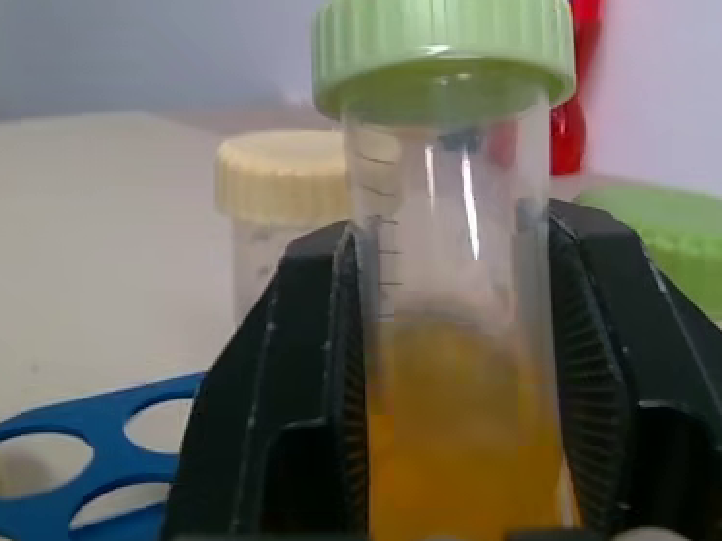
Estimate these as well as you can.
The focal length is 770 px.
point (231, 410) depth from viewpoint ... 6.8 cm
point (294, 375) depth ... 6.9 cm
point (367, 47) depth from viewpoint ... 7.9 cm
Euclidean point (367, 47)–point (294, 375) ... 3.5 cm
